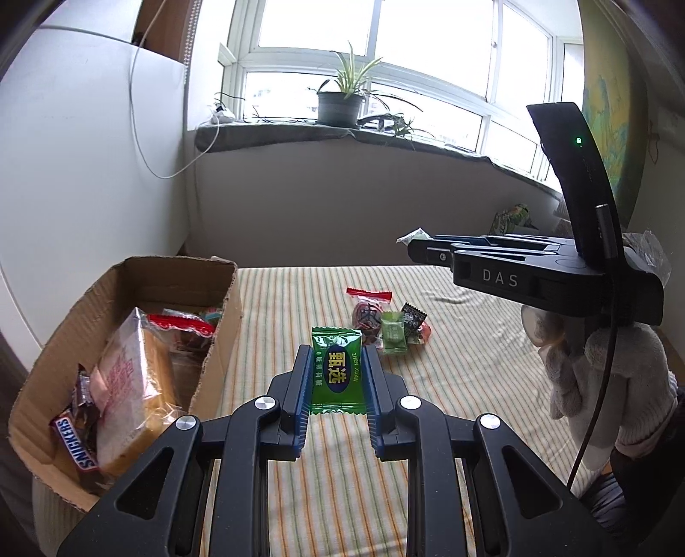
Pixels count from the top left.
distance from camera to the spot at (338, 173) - 70.8 centimetres
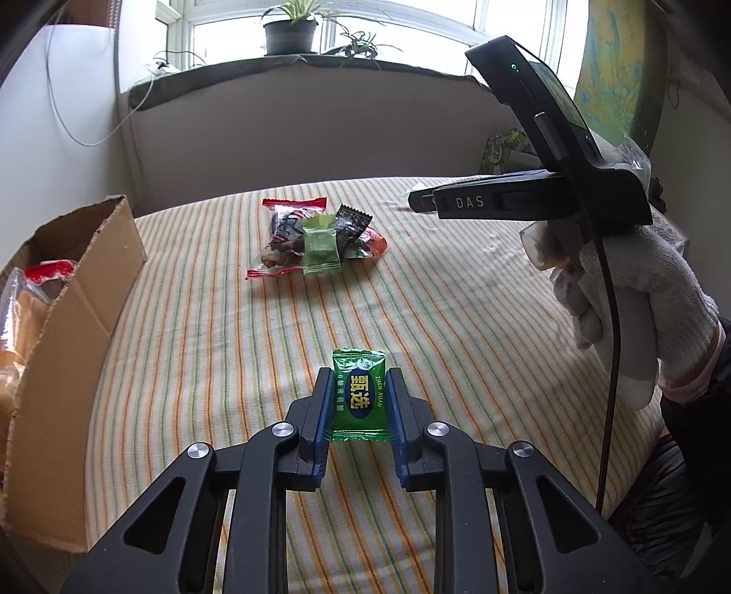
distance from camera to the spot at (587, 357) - 16.6 centimetres
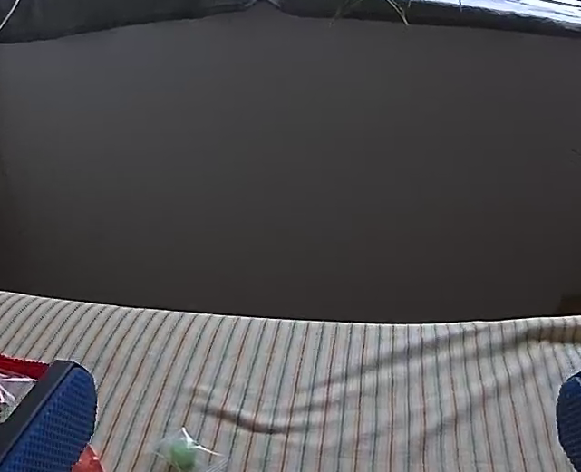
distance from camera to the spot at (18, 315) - 35.9 centimetres
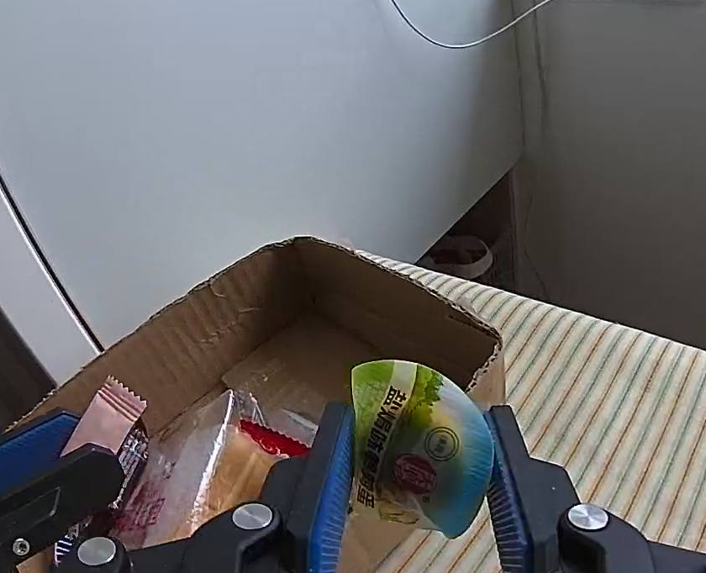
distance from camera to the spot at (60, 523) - 10.9 centimetres
